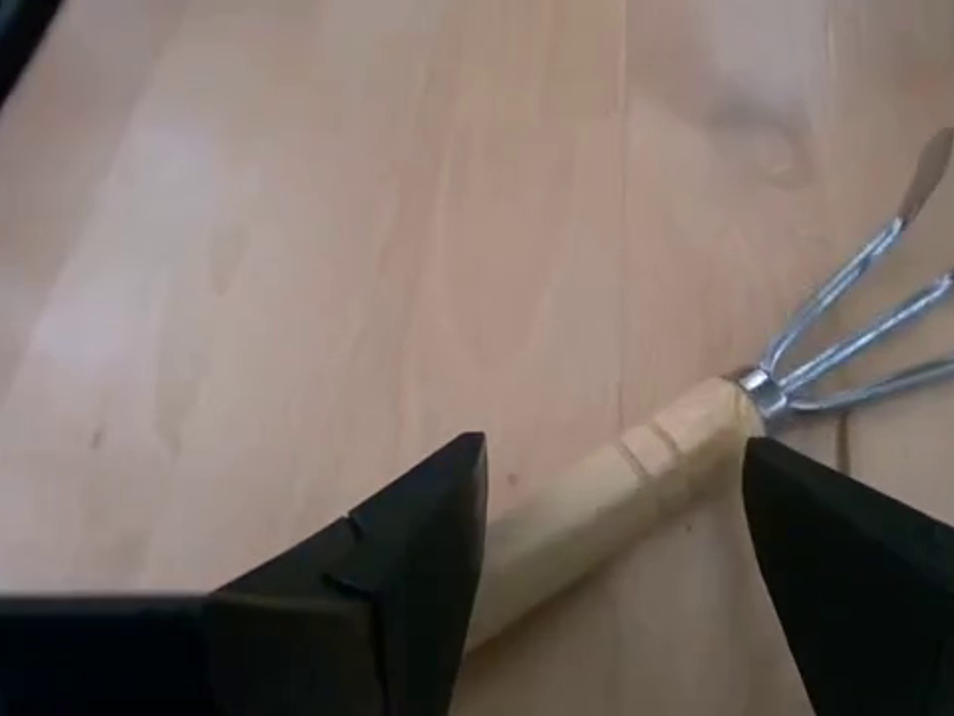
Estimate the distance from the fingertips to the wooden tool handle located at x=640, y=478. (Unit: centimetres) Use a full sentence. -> The separation between the fingertips and the wooden tool handle located at x=640, y=478 measures 0.5 cm.
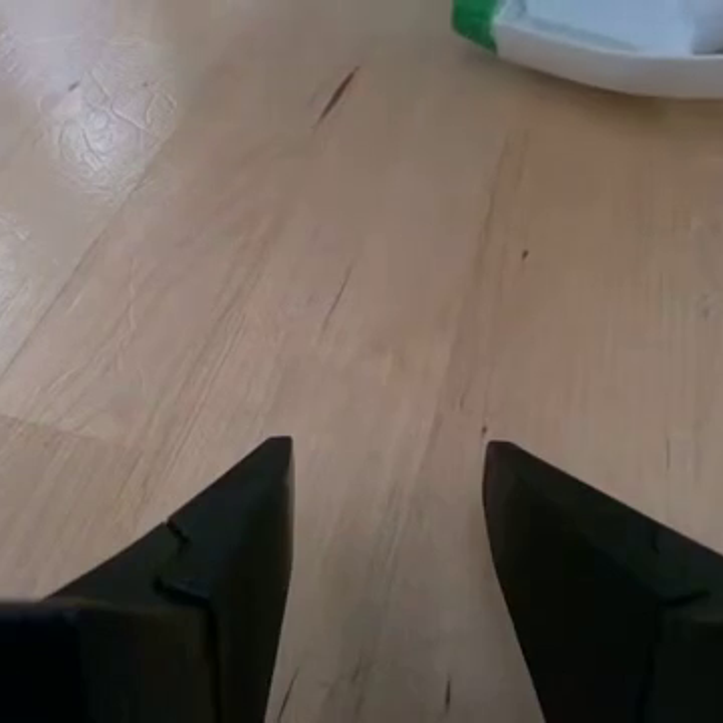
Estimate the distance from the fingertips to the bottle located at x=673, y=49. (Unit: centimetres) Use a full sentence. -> The separation between the fingertips and the bottle located at x=673, y=49 measures 13.5 cm.
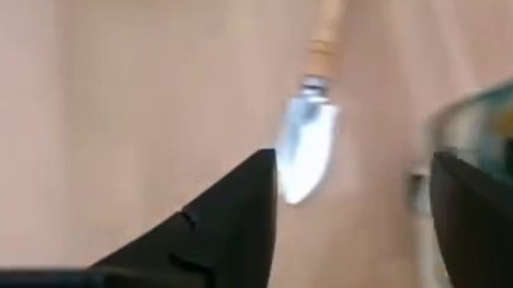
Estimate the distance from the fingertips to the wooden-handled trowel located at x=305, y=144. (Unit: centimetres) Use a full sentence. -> The separation between the fingertips and the wooden-handled trowel located at x=305, y=144 measures 20.7 cm.
